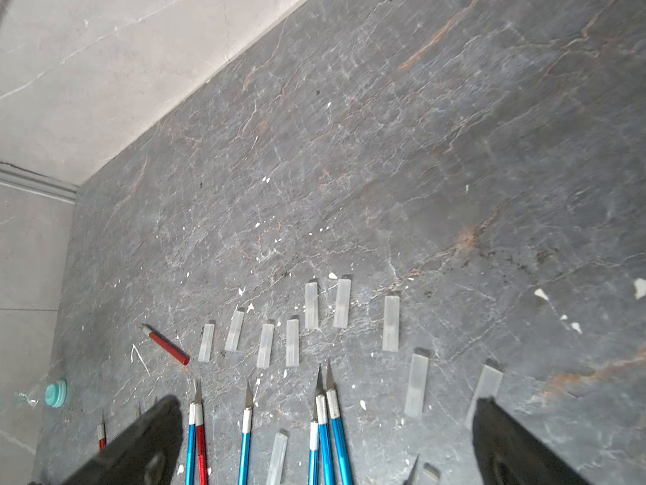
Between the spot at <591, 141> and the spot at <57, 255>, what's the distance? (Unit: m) about 0.998m
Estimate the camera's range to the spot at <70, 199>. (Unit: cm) about 77.7cm
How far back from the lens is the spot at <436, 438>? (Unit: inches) about 8.2in
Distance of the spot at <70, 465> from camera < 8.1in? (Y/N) N
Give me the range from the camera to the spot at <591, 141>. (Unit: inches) about 7.5in
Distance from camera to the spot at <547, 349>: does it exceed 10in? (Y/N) N
